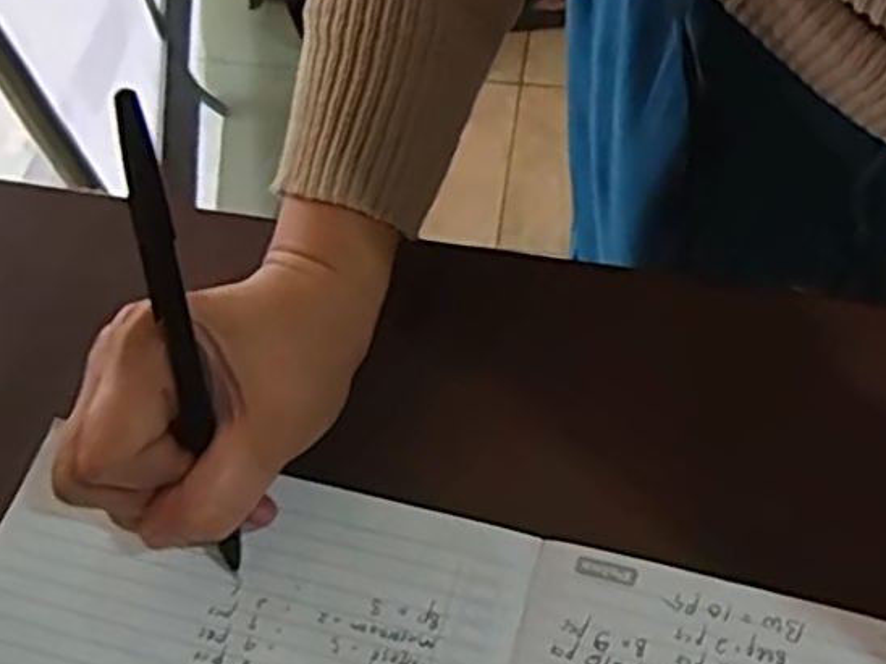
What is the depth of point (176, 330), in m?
0.28
